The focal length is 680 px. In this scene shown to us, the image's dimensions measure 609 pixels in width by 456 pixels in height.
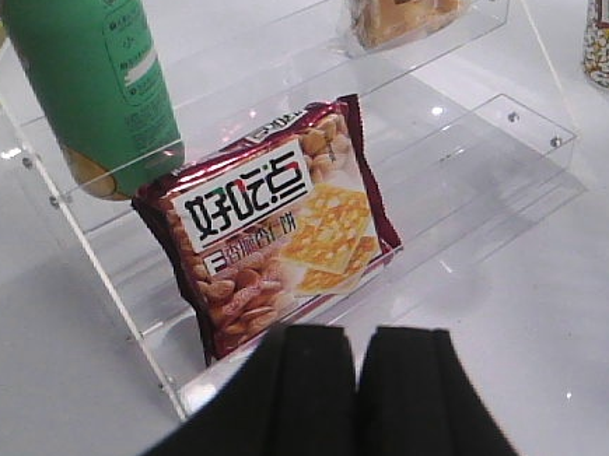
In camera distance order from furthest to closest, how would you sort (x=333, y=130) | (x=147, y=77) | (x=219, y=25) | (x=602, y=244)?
(x=219, y=25) → (x=602, y=244) → (x=333, y=130) → (x=147, y=77)

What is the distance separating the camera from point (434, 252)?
1.596ft

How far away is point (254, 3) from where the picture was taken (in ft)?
2.543

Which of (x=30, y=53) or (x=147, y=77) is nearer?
(x=30, y=53)

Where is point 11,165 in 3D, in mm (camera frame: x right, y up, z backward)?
(-247, 53, -609)

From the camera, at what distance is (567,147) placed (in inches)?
21.57

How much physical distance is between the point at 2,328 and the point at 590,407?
38.1 cm

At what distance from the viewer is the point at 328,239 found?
426 millimetres

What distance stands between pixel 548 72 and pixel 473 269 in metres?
0.258

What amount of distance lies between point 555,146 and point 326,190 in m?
0.238

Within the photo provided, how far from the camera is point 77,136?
375 mm

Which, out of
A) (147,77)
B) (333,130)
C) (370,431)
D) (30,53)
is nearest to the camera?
(370,431)

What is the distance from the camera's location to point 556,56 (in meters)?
0.643

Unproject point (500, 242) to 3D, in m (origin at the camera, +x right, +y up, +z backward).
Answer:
(0.141, -0.011, -0.486)

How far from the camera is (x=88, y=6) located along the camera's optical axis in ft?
1.078

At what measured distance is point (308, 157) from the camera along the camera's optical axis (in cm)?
40.0

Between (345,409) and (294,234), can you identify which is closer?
(345,409)

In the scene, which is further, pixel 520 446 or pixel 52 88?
pixel 520 446

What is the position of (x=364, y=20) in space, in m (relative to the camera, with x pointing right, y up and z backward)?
(0.041, 0.140, -0.460)

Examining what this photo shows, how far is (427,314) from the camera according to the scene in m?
0.450

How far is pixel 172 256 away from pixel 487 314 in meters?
0.205

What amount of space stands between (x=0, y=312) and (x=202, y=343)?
167 mm

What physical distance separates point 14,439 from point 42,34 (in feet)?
0.780
